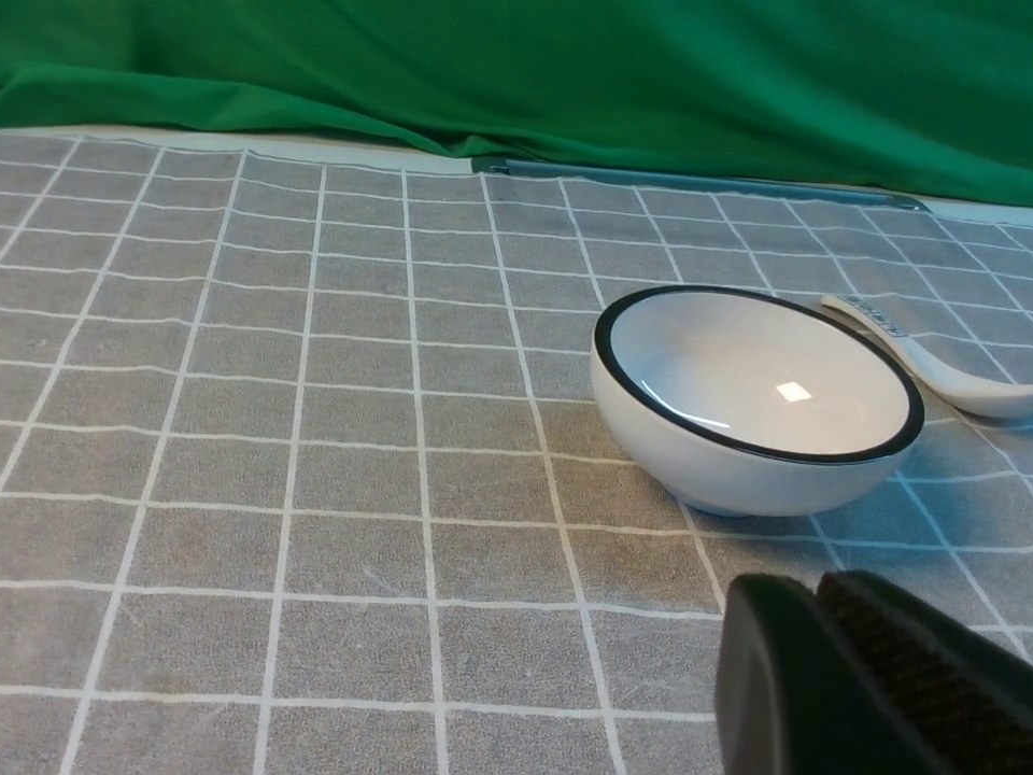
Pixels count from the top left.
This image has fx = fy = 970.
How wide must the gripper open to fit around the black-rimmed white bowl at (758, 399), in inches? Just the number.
4.3
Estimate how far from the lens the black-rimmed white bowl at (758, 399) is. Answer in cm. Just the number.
37.5
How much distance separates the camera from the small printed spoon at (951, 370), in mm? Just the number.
449
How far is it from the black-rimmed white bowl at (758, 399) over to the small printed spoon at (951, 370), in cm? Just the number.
13.7
